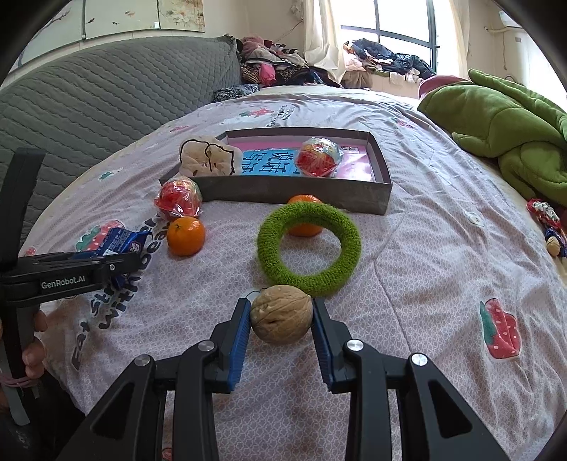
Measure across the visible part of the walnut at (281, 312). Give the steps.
Physical size ≈ 3.1 cm
Endpoints: (274, 345), (288, 285)
Apparent size = sqrt((288 - 274)^2 + (345 - 285)^2) = 62 px
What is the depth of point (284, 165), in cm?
30.9
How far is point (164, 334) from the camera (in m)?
0.136
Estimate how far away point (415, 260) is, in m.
0.163
